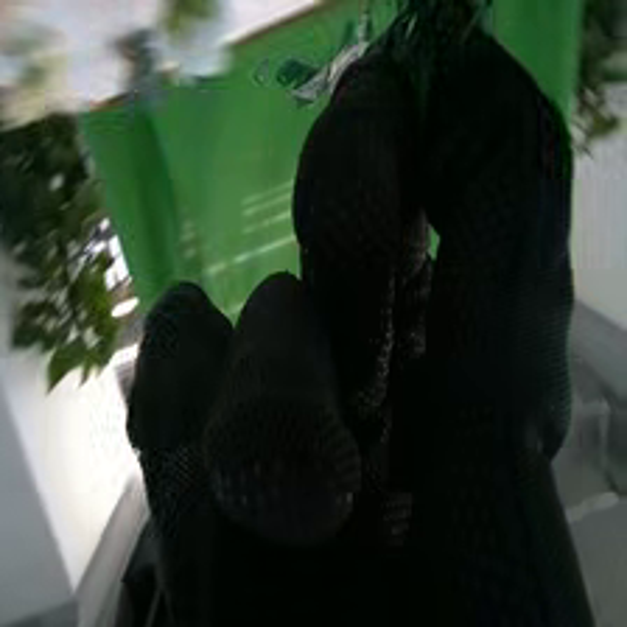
point [242, 93] compared to point [32, 247], nearer	Point [242, 93]
point [40, 314] vs point [118, 233] farther	Point [40, 314]
point [74, 376] depth	9 ft
sensor-to-point [20, 267] distance	7 ft
